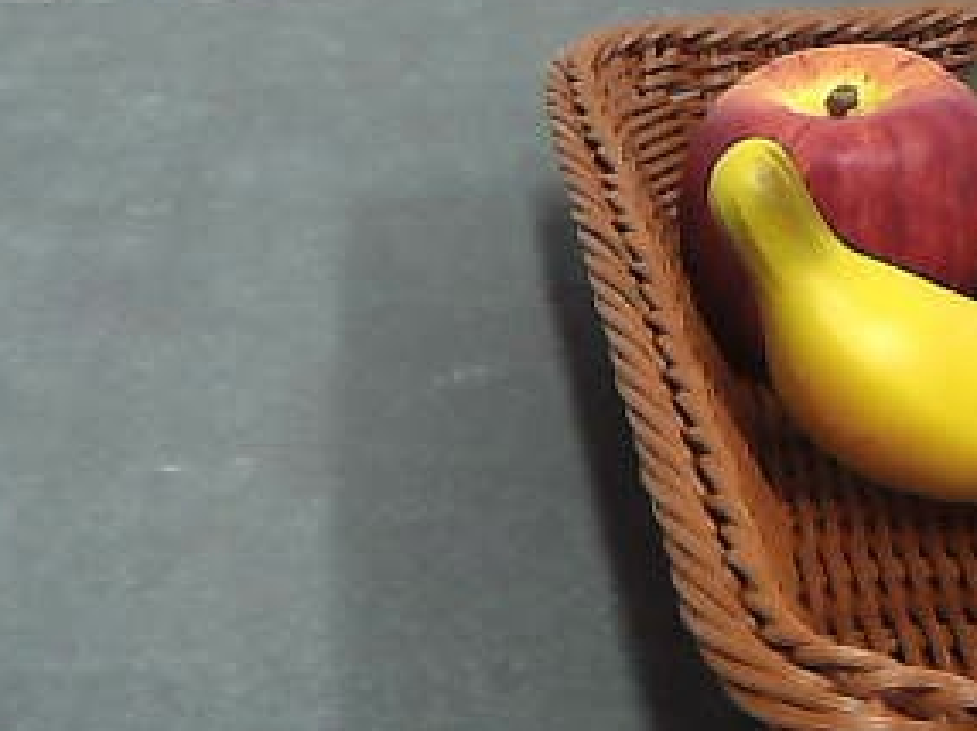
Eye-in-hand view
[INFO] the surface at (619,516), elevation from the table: 0.0 centimetres
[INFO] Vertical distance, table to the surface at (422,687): 0.0 centimetres
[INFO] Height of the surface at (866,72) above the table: 7.7 centimetres
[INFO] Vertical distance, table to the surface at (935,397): 5.0 centimetres
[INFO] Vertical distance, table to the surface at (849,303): 6.7 centimetres
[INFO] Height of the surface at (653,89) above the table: 5.0 centimetres
